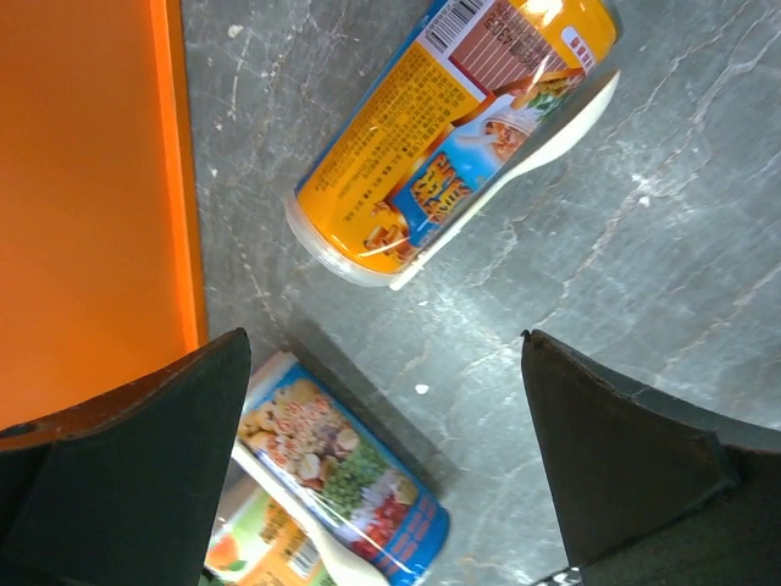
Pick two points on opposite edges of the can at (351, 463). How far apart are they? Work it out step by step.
Real span ≈ 5.2 cm
Endpoints: (308, 507), (376, 439)
Span in the image = √((376 − 308)² + (507 − 439)²) = 96 px
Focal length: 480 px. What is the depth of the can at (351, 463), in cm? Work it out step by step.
Depth = focal length × real span / span in the image = 480 × 5.2 / 96 = 26.0 cm
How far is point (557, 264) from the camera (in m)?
0.245
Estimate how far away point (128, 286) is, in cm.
25.1
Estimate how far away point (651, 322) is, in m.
0.242
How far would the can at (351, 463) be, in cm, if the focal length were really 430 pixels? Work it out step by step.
Depth = focal length × real span / span in the image = 430 × 5.2 / 96 = 23.3 cm
